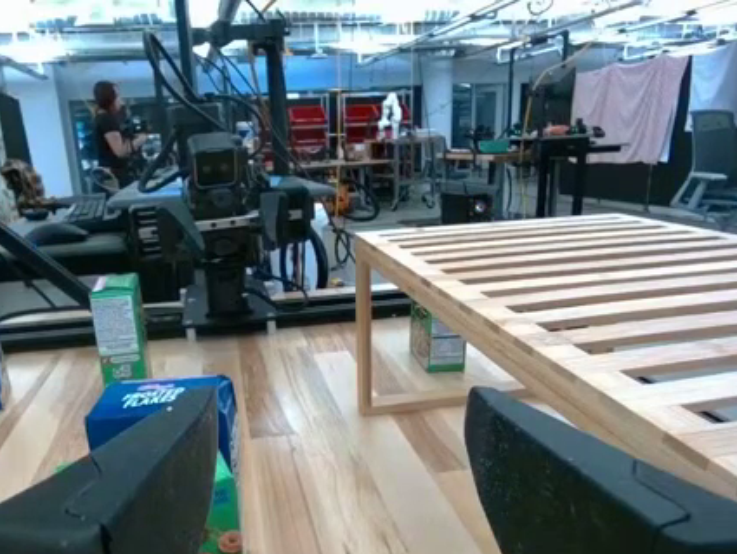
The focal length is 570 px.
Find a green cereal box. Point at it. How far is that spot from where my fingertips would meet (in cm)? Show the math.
Where the fingertips would meet: at (347, 412), depth ~ 10.9 cm
Green cereal box: at (115, 297), depth ~ 54.2 cm
Ahead = object depth - fingertip depth = 54.2 - 10.9 = 43.3 cm
Right of the fingertips ~ -18.1 cm
Down from the fingertips ~ -3.6 cm
Total distance = sqrt(ahead**2 + right**2 + down**2) = sqrt(43.3**2 + (-18.1)**2 + (-3.6)**2) = 47.1 cm
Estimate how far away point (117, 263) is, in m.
1.03
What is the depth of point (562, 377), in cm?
20.2
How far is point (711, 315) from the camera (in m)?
0.26
